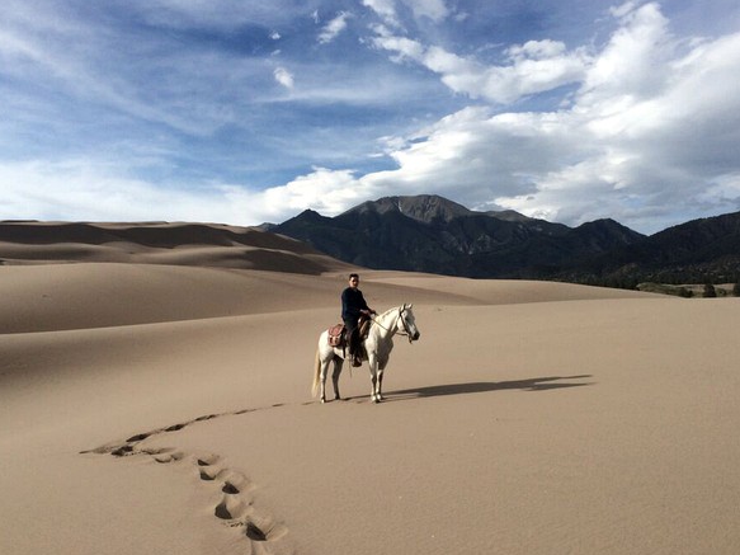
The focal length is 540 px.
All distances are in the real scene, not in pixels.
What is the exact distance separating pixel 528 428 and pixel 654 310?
1791 centimetres

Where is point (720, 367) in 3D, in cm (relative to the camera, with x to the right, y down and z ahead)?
(617, 159, 971)

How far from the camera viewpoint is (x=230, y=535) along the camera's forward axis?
14.9 ft

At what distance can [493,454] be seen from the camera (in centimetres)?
599

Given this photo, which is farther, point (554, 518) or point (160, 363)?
point (160, 363)

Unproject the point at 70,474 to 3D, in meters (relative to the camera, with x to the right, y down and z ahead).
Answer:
(-3.70, 2.43, 6.72)

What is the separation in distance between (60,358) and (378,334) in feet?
43.3

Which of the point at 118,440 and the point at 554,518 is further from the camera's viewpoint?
the point at 118,440

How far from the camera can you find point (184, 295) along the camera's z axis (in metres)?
34.4

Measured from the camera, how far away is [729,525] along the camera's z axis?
3.96 metres

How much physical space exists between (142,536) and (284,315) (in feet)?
74.2

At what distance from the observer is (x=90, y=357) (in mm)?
18865

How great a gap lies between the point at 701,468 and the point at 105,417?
11.4 meters

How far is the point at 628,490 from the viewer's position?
4.72 metres

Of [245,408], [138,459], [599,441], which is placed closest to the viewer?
[599,441]

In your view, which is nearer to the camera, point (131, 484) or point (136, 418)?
point (131, 484)

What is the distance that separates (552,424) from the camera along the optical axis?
6981 millimetres

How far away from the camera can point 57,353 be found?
60.8 ft

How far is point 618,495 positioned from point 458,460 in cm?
172

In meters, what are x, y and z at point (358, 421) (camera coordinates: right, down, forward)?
(-0.18, 2.23, 8.49)

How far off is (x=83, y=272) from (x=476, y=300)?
106ft

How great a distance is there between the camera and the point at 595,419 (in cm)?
701

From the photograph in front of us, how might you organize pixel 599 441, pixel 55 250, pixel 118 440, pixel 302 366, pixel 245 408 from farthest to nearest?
pixel 55 250, pixel 302 366, pixel 245 408, pixel 118 440, pixel 599 441
